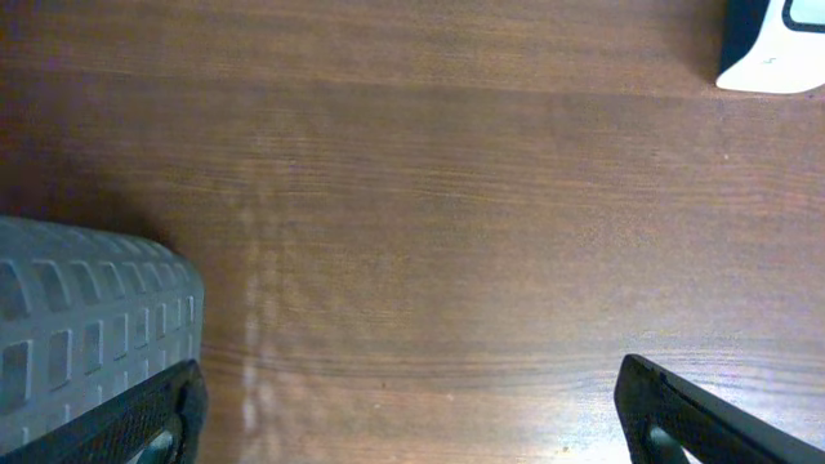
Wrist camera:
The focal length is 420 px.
Give the end-effector-frame move to the white barcode scanner @ (771, 63), all three parts. [millimeters]
296 mm right, 47 mm up, 301 mm forward
